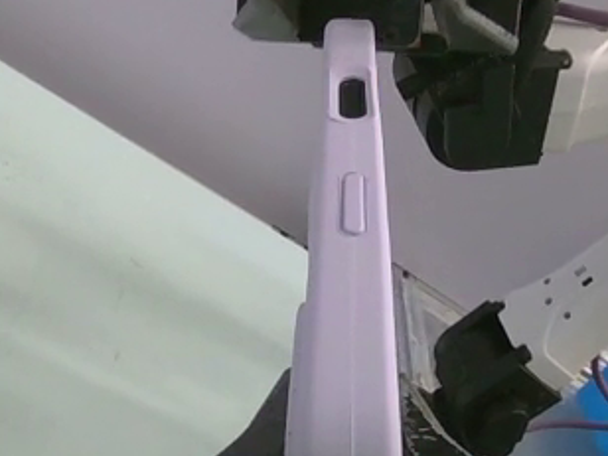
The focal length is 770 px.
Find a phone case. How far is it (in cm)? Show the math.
Pixel: (348, 318)
Endpoints: (291, 387), (398, 383)
Apparent span = √((398 − 291)² + (387 − 383)²) = 107 px
Real span ≈ 1.3 cm
Depth = focal length × real span ÷ apparent span = 770 × 1.3 ÷ 107 = 9.4 cm
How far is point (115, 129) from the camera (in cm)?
78.4
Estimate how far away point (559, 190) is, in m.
0.849
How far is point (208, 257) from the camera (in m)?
0.659
